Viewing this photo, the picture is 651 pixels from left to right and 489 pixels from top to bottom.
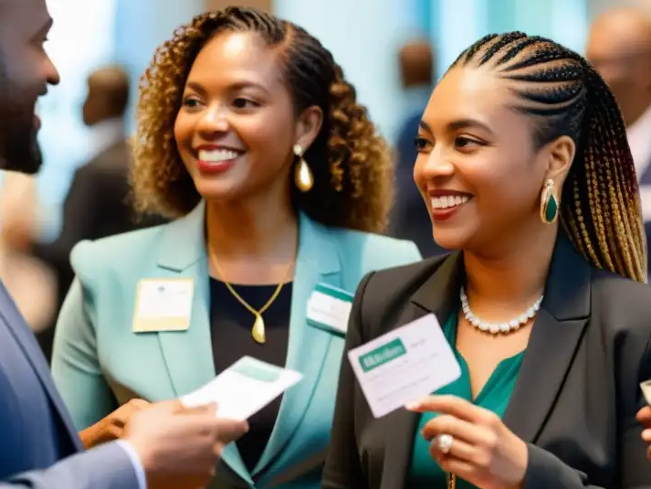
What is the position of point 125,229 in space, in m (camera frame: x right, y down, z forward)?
(-0.81, -0.06, 5.25)

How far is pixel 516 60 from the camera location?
238cm

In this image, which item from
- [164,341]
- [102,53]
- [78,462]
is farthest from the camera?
[102,53]

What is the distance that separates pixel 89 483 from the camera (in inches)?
67.1

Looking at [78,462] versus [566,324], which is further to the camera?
[566,324]

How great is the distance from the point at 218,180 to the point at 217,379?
3.15ft

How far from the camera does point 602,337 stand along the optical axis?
2.23 m

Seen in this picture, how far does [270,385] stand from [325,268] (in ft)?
3.25

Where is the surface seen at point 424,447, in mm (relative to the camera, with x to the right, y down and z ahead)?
(172, 353, 2251)

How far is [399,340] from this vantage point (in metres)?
2.08

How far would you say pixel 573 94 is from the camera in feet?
7.91

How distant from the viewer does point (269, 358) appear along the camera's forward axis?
289cm

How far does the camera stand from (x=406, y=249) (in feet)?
10.4

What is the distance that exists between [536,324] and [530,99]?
1.35 feet

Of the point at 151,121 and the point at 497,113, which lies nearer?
the point at 497,113

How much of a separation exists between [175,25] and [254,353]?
254 inches

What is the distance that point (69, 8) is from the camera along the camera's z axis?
33.4 feet

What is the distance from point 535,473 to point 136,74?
27.8 ft

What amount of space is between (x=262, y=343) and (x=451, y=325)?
2.13 ft

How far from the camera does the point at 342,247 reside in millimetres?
3129

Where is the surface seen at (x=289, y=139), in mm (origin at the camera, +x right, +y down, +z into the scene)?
(-85, -252, 3102)

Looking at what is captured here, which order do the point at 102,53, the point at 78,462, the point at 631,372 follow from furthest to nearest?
the point at 102,53 → the point at 631,372 → the point at 78,462

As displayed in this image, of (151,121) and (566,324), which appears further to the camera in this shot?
(151,121)
